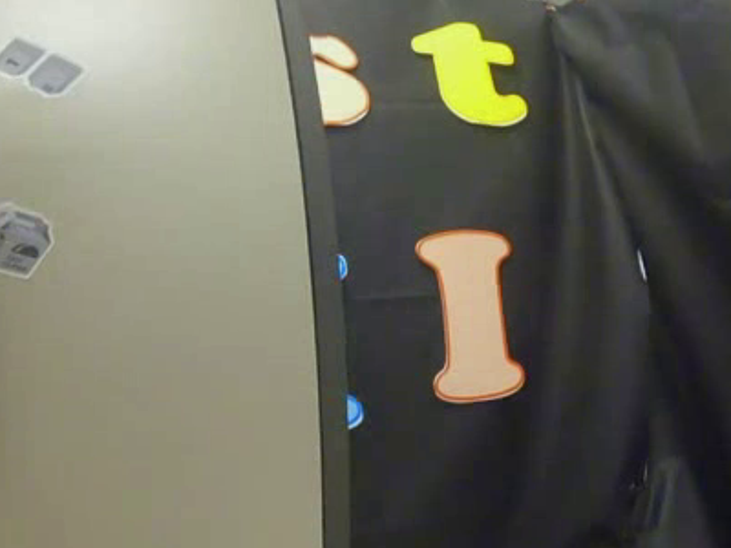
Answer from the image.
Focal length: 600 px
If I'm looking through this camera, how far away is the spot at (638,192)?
951 millimeters
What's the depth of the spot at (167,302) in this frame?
278 millimeters
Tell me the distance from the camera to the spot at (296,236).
310 millimeters
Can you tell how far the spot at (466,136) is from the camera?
1017 millimeters
